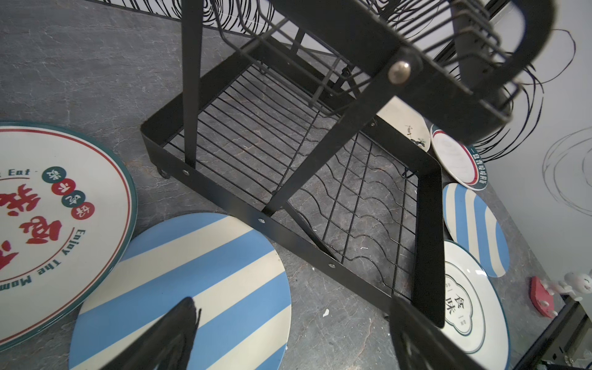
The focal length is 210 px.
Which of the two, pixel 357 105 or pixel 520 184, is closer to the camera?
pixel 357 105

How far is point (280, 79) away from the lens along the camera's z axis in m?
0.41

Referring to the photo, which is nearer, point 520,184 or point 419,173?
point 419,173

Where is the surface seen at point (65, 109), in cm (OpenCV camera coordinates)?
(-28.3, -9.1, 25.6)

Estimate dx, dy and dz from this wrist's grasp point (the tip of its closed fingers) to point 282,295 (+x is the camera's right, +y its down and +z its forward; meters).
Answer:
(-0.014, 0.075, 0.165)

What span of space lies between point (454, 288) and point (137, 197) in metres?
0.52

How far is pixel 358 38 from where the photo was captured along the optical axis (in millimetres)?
85

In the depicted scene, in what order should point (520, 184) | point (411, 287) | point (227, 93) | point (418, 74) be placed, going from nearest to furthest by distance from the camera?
point (418, 74) < point (411, 287) < point (227, 93) < point (520, 184)

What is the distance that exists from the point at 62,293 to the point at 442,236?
1.474 feet

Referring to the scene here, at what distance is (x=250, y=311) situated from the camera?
9.58 inches

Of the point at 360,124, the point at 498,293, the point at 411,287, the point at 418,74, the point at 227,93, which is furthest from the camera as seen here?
the point at 498,293

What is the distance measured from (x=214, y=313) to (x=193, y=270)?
51mm

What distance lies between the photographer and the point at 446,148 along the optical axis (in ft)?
1.84

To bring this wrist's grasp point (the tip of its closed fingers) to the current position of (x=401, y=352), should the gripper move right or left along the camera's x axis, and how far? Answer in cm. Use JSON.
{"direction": "right", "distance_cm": 4.4}

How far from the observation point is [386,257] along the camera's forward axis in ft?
1.05

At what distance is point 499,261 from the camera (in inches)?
17.65

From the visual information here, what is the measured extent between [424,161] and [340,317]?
316 mm

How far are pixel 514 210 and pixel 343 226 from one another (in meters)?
0.59

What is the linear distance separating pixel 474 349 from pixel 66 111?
67.0 centimetres

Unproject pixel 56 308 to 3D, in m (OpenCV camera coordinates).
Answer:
(-0.201, 0.095, 0.175)

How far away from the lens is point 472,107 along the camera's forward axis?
0.294 feet

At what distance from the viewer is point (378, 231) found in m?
0.34

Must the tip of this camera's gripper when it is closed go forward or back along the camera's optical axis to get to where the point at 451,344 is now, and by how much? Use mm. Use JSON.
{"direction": "back", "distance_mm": 29}

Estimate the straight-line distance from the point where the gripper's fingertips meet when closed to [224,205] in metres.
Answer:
0.18

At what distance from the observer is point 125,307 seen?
205mm

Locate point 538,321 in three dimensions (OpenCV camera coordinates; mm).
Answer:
(511, 259, 432)
